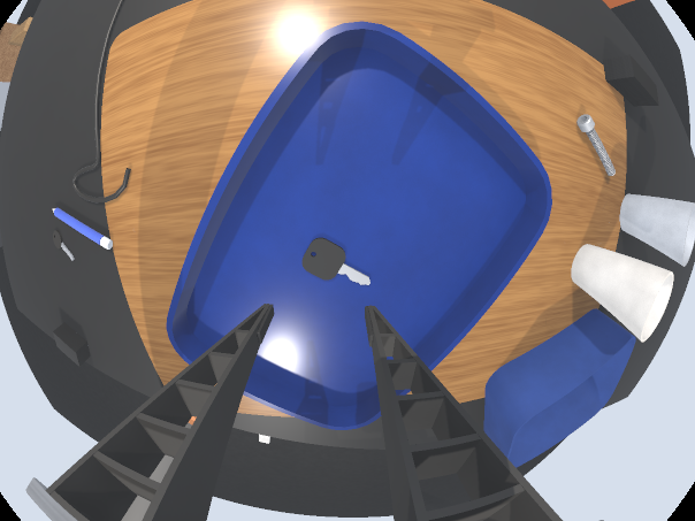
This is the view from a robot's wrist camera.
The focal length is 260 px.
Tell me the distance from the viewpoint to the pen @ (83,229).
0.158m
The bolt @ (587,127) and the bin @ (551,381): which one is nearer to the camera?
the bolt
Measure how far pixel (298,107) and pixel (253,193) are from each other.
0.068m
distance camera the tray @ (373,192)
0.174m
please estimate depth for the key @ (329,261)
0.186m
